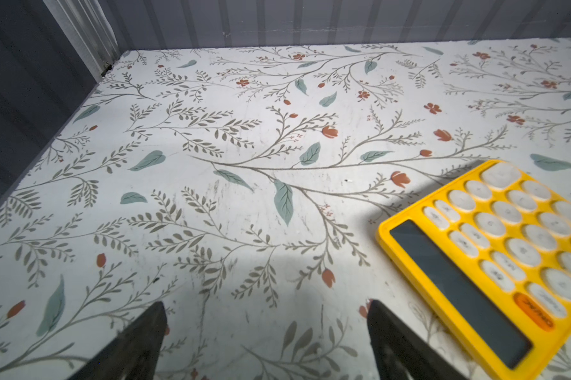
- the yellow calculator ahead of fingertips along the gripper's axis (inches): 1.5
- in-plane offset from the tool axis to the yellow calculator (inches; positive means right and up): 5.1, 0.1
